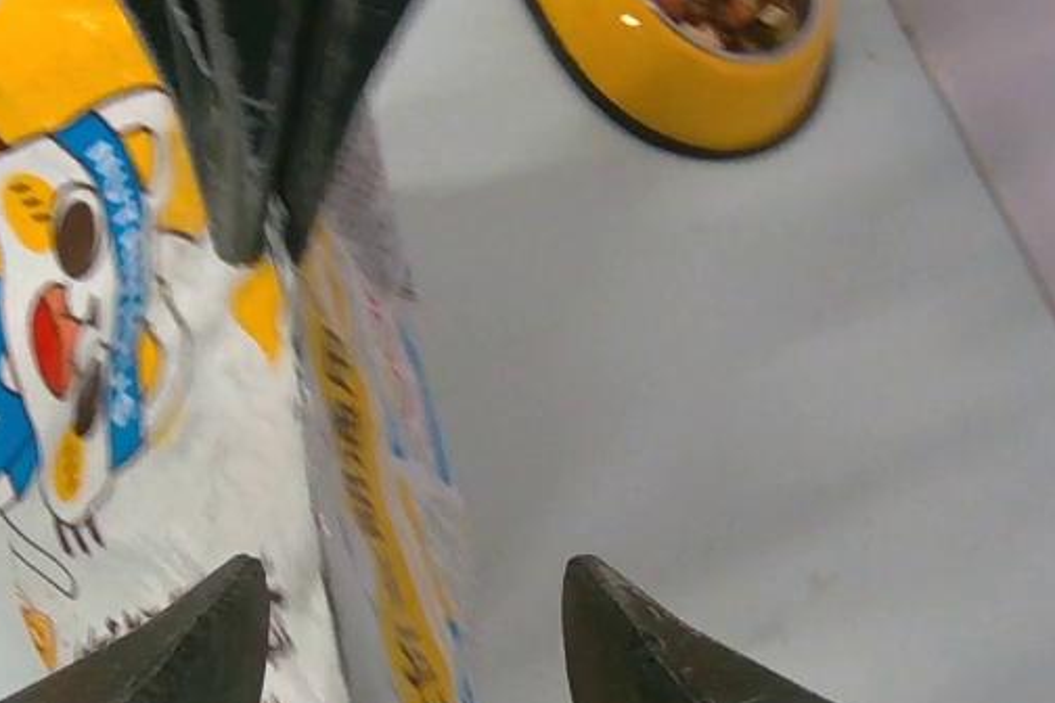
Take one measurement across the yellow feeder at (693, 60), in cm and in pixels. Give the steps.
Real size: about 16.8 cm
Opposite edges: (562, 60), (829, 60)
Size in the image = 829 - 562 = 267 px
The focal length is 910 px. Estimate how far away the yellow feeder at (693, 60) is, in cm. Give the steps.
Distance from the camera = focal length * real size / size in the image = 910 * 16.8 / 267 = 57.3 cm
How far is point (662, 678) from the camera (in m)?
0.09
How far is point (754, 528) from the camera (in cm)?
50.4
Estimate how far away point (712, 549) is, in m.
0.49
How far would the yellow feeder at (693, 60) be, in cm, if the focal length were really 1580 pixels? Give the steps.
Distance from the camera = focal length * real size / size in the image = 1580 * 16.8 / 267 = 99.4 cm
